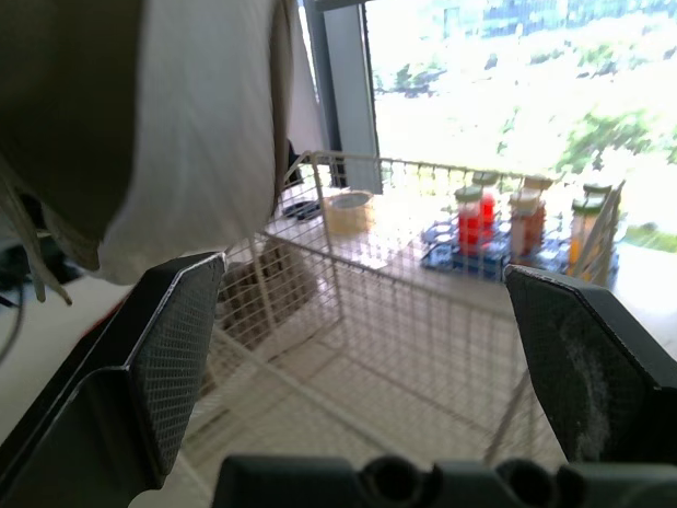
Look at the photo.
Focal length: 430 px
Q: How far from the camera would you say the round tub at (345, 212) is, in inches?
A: 28
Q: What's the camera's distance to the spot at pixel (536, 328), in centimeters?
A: 9
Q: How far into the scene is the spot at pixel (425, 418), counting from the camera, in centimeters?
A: 37
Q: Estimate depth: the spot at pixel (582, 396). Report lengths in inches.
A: 3
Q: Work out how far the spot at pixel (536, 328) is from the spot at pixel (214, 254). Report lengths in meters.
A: 0.07
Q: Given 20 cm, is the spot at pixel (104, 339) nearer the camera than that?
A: yes
